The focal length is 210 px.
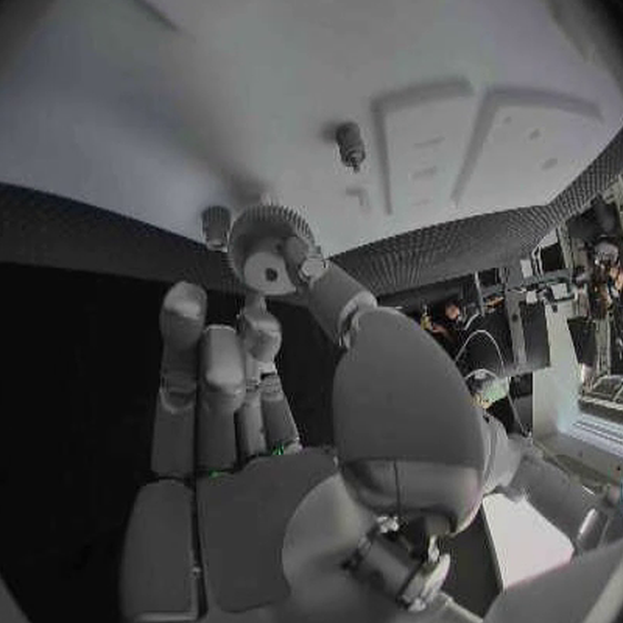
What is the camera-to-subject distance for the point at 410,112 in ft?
0.266

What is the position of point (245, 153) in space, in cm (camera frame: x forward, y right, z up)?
(10.1, -3.6, 7.1)

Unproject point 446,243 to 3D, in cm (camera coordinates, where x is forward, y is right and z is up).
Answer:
(29.0, 21.4, 8.9)

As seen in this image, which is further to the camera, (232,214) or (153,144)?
(232,214)

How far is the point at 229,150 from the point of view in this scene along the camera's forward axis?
96 millimetres

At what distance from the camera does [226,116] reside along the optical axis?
0.253 ft

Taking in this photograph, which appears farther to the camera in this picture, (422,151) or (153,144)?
(422,151)

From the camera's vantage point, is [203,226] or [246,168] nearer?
[246,168]

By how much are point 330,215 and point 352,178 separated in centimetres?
4.8

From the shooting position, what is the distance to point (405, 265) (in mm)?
389

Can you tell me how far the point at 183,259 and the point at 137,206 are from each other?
0.319 feet

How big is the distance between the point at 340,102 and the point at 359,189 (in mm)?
74

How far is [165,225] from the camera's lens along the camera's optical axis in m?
0.135

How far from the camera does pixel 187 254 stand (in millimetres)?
194

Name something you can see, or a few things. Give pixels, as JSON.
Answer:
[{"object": "small grey toothed gear", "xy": [270, 246]}]

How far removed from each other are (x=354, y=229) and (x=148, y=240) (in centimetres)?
20.1

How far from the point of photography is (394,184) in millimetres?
138

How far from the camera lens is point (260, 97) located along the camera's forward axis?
74 millimetres
